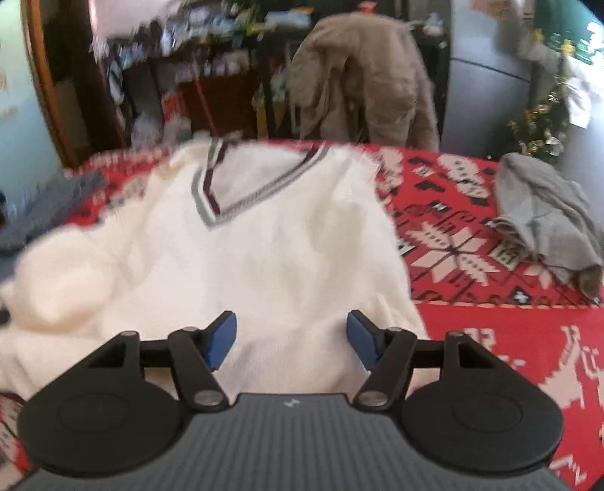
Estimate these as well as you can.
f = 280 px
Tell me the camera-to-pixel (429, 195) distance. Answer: about 30.8 cm
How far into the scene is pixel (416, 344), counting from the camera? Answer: about 8.2 cm
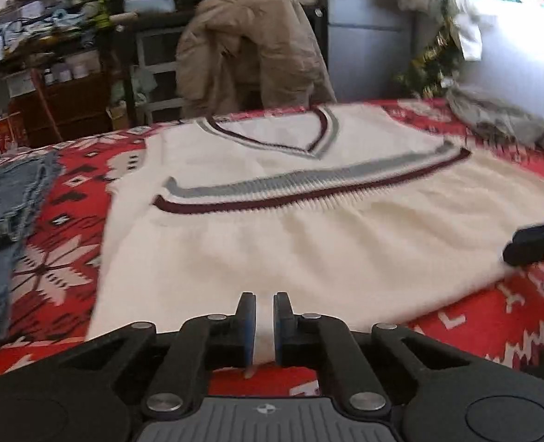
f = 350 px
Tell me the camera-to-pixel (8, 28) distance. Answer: about 121.3 cm
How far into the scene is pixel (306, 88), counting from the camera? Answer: about 110.5 cm
